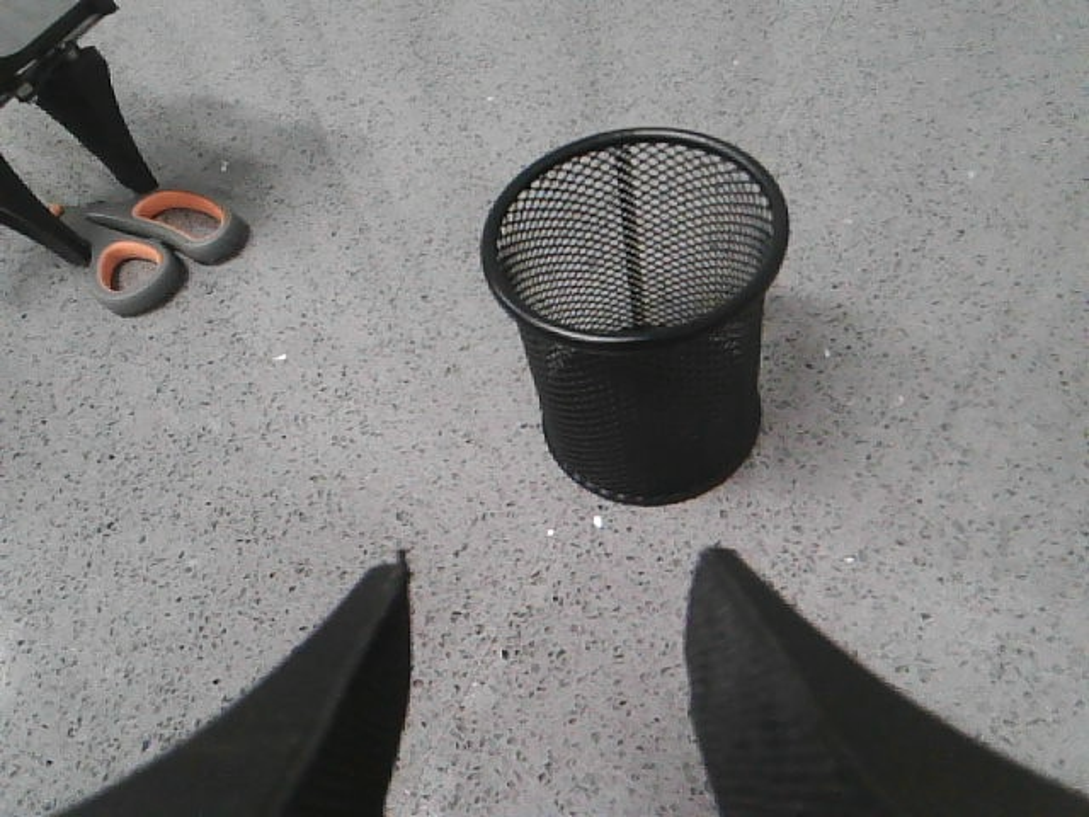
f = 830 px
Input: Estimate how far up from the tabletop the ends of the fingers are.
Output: 6.0 inches
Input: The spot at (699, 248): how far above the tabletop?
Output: 2.1 inches
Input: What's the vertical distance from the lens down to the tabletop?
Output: 10.4 inches
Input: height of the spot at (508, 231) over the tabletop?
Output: 3.5 inches
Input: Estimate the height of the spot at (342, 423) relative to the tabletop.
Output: 0.0 inches
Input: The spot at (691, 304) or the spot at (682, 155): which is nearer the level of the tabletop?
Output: The spot at (691, 304)
